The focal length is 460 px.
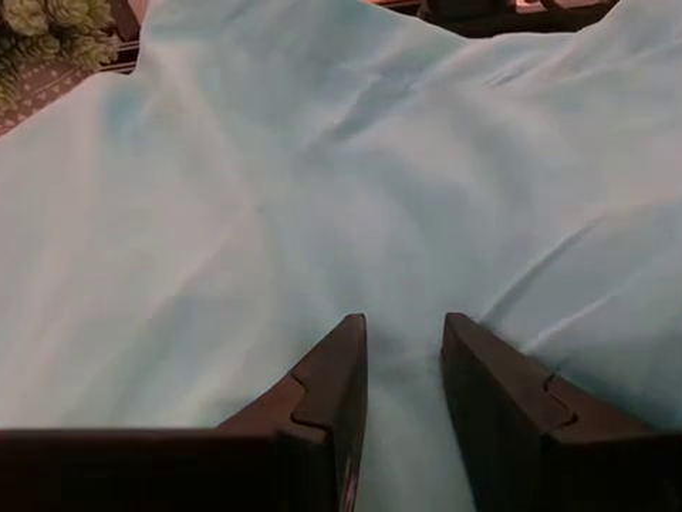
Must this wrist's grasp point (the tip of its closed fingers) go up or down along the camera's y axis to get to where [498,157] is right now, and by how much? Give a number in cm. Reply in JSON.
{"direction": "up", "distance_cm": 4.7}

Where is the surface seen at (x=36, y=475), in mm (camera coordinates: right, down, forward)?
(-24, 17, 36)

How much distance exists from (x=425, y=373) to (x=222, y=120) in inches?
4.40

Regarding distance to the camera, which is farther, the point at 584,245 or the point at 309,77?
the point at 309,77

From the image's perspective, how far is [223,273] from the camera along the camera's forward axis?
13.4 cm

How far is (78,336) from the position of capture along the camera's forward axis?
0.441 feet

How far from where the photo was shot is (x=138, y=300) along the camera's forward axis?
0.447 feet

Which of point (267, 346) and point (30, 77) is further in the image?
point (30, 77)

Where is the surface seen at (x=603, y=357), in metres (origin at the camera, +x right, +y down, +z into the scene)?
(0.054, 0.021, 0.093)

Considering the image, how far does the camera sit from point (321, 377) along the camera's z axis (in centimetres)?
7.2

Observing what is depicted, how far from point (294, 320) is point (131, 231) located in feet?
0.215

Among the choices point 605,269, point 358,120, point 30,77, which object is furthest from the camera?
point 30,77

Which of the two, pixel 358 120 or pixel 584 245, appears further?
pixel 358 120

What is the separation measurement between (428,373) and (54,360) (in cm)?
10.4

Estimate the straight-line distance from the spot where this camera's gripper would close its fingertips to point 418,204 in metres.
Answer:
0.041

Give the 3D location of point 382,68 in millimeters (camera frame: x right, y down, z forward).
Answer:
(14, -62, 154)

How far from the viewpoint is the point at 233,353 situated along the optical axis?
12.4 cm

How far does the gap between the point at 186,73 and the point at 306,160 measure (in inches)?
2.53

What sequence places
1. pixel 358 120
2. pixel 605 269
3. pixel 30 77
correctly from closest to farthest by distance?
pixel 605 269 < pixel 358 120 < pixel 30 77

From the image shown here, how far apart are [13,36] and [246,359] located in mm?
320

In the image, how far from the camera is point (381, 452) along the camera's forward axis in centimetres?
10.2

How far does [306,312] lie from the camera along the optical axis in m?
0.124

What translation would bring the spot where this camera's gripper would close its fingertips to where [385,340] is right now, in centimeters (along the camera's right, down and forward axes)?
(-0.4, 0.2, 0.7)

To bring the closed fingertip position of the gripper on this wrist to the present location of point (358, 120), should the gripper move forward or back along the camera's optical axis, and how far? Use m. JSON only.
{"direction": "forward", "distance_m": 0.043}

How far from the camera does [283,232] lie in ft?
0.447

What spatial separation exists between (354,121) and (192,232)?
2.47 inches

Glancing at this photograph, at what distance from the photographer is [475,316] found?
0.110 metres
